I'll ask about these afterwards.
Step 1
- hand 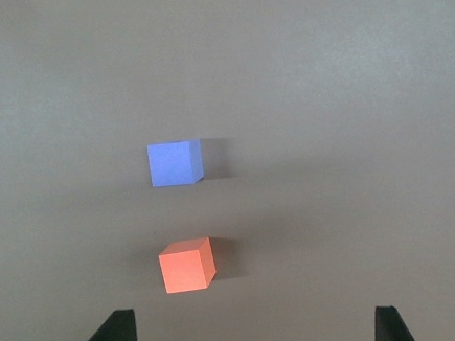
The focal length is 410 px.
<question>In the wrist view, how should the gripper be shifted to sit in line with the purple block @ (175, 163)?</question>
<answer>It needs 136 millimeters to the left and 18 millimeters up.</answer>
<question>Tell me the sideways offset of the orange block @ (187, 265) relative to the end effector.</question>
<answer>Roughly 123 millimeters to the left.</answer>
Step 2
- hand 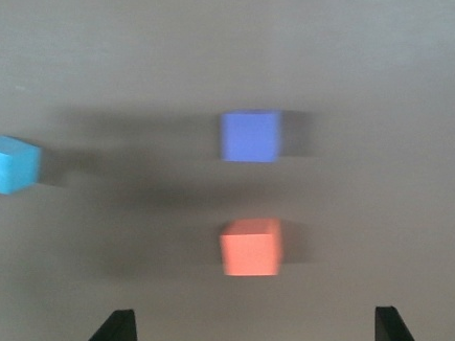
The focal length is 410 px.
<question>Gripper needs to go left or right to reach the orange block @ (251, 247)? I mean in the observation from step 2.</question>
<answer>Confirmed: left.</answer>
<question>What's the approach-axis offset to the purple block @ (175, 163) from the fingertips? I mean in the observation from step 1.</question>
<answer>Approximately 407 millimeters.</answer>
